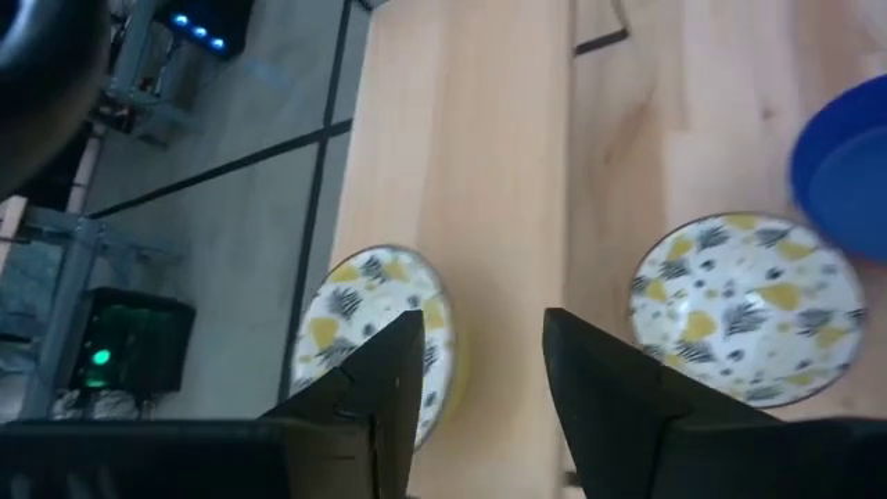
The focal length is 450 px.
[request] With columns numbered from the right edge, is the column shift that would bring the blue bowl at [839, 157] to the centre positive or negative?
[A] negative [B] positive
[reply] B
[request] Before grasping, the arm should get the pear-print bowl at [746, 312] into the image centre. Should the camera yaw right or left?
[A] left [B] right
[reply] B
